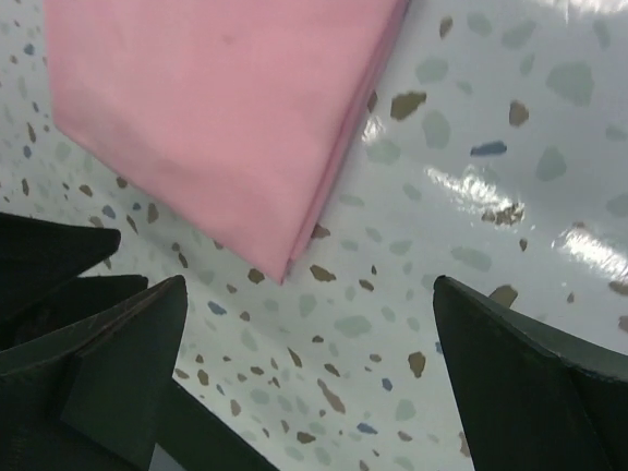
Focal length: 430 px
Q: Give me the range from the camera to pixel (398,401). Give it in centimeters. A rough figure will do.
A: 29 centimeters
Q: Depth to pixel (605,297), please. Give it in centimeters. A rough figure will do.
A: 20 centimeters
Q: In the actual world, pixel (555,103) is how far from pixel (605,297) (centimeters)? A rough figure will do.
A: 9 centimeters
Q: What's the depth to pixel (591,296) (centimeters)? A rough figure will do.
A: 20 centimeters
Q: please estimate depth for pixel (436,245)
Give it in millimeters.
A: 234 millimeters
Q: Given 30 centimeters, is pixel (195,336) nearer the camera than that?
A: no
